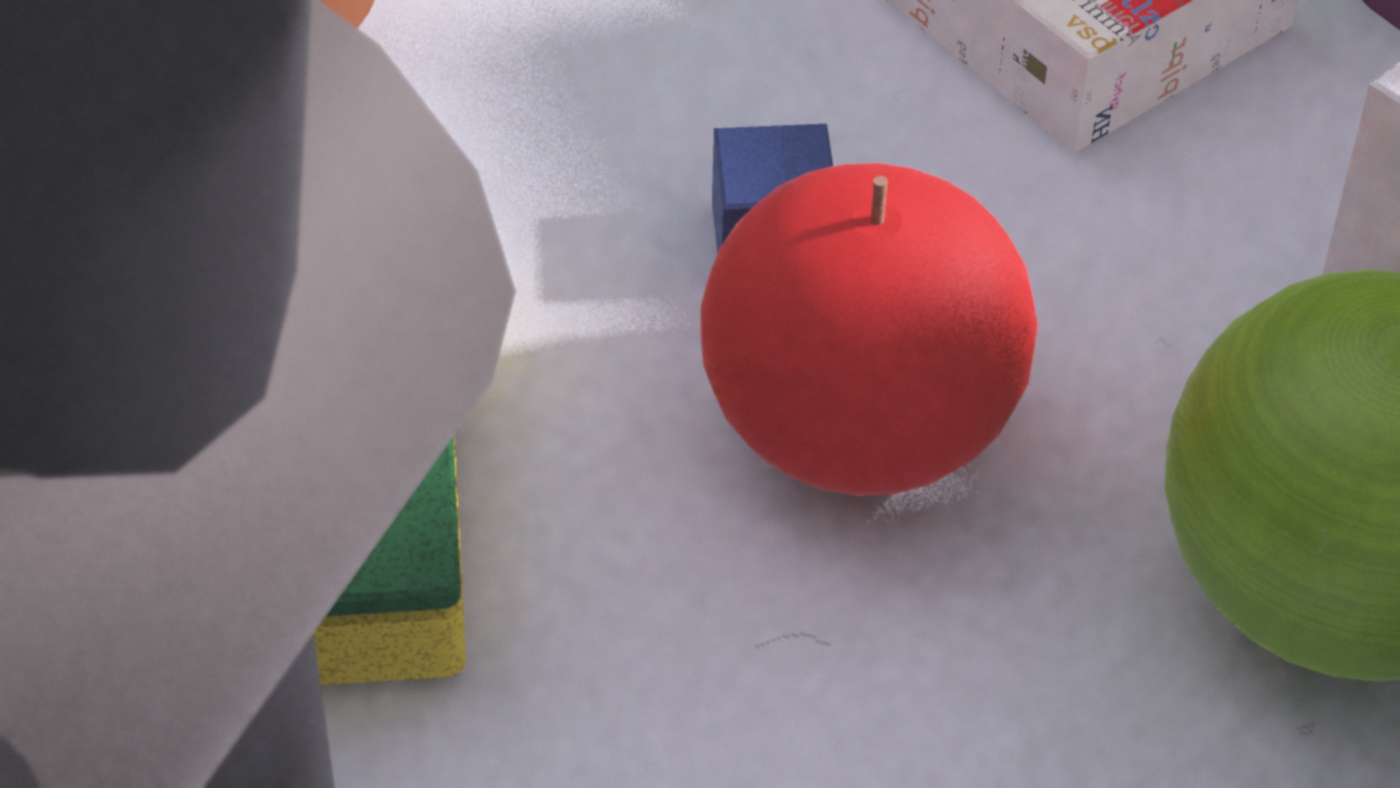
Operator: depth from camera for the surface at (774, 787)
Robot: 54.1 centimetres
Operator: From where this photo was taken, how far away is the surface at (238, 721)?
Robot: 34.3 centimetres
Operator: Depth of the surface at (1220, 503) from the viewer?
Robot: 52.7 centimetres
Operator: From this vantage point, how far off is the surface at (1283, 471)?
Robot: 51.7 centimetres
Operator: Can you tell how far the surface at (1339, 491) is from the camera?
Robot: 51.2 centimetres
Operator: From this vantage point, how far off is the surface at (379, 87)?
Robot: 34.7 centimetres
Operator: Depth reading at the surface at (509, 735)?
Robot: 54.8 centimetres
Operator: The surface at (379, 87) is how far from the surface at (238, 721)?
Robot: 7.4 centimetres
